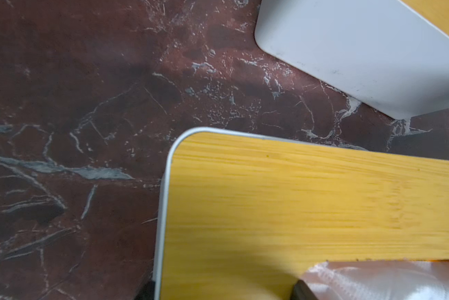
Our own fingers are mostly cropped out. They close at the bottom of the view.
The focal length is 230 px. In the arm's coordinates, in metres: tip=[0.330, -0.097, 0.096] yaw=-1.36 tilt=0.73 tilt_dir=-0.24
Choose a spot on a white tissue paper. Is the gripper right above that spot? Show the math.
White tissue paper: pixel (372, 295)
Where the gripper would land: (223, 289)
Gap right in the picture ≈ 0.061 m
Gap up in the picture ≈ -0.003 m
Picture right, in the arm's axes = (cos(yaw), sin(yaw)) = (cos(-1.36), sin(-1.36)) = (0.209, -0.978)
Picture up, in the arm's axes = (-sin(yaw), cos(yaw)) = (0.978, 0.209)
Move = gap right · picture right + gap up · picture up = 0.061 · (0.209, -0.978) + (-0.003) · (0.978, 0.209) = (0.010, -0.060) m
New position = tip + move = (0.330, -0.097) + (0.010, -0.060) = (0.340, -0.157) m
Distance to move = √(0.010² + (-0.060)²) = 0.061 m
Lined up (within 0.02 m)? 0.061 ≥ 0.02, so no
